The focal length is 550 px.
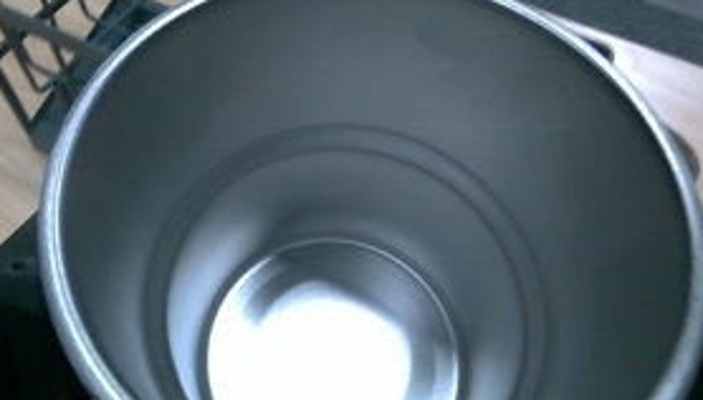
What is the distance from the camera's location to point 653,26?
55.77 inches

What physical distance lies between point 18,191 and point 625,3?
156.6 cm

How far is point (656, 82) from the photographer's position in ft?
1.115

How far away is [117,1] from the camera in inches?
10.57

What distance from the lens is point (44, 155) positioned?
0.879ft

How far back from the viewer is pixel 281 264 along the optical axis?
125 millimetres

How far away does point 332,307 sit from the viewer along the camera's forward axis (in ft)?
0.401

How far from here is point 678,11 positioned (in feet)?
4.778

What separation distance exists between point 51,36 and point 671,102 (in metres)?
0.327

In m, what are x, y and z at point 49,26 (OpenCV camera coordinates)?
(-0.105, -0.060, 0.177)

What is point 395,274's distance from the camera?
0.125 meters

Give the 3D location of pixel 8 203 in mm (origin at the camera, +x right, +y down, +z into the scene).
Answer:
(-166, 2, 253)

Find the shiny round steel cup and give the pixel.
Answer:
(372, 224)

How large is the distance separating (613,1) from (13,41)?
155.0cm
